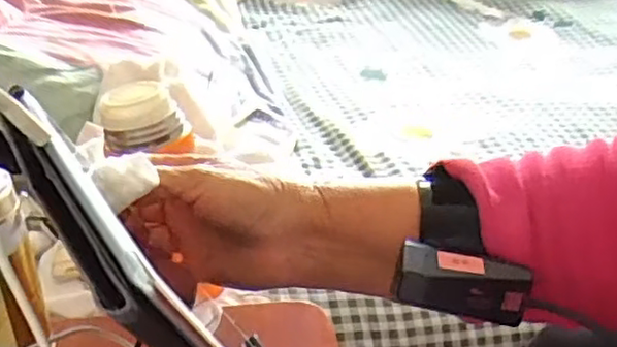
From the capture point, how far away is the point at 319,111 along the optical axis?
93.6cm

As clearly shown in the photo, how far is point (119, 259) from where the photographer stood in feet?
0.746

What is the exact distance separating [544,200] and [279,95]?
2.025ft

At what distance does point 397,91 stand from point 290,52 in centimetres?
19.7

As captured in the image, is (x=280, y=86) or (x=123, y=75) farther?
(x=280, y=86)

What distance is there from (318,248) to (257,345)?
0.129 m

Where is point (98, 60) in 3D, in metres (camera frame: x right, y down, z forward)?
(-0.227, -0.119, 0.785)

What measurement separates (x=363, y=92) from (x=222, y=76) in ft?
0.664

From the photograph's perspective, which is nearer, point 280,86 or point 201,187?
point 201,187

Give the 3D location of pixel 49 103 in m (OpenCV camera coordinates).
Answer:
(-0.255, -0.066, 0.707)

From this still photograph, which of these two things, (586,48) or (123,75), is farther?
(586,48)

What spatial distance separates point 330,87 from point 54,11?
37.1 centimetres

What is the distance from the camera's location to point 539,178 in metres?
0.382

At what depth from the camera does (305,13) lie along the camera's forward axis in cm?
124.3

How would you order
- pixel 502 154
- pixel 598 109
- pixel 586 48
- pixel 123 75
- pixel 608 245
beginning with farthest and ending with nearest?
pixel 586 48
pixel 598 109
pixel 502 154
pixel 123 75
pixel 608 245

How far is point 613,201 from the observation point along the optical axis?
1.207 ft

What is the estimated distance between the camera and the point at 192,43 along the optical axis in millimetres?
964

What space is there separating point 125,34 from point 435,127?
1.286ft

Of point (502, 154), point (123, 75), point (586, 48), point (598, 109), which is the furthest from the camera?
point (586, 48)

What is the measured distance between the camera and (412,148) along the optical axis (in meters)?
0.833

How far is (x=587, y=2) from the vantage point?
4.345 ft

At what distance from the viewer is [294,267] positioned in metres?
0.392

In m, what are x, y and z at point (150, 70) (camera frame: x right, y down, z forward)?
(-0.160, -0.102, 0.734)
